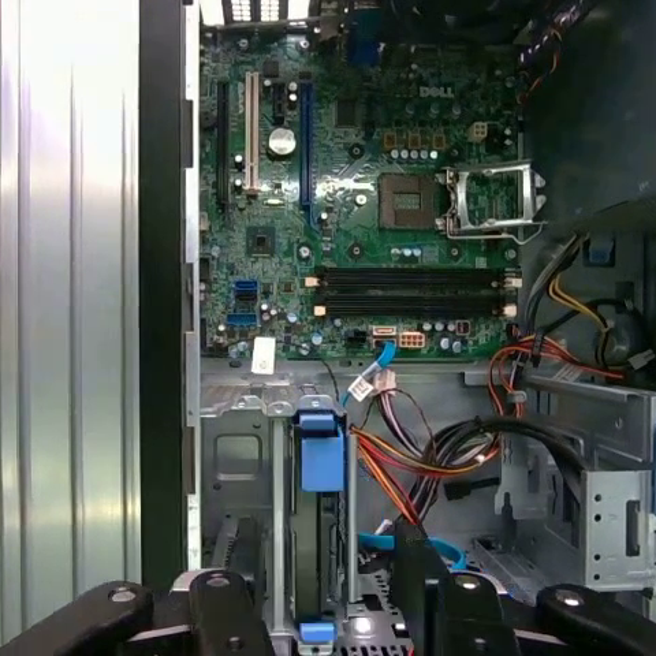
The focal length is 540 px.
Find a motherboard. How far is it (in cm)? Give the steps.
Position in the image: (331, 258)
Opposite edges: (358, 356), (360, 53)
Apparent size = √((360 - 358)² + (356 - 53)²) = 303 px
True size ≈ 22.8 cm
Distance = focal length · true size / apparent size = 540 · 22.8 / 303 = 40.6 cm
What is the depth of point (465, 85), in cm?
40.9
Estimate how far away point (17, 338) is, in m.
0.41
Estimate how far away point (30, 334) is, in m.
0.41
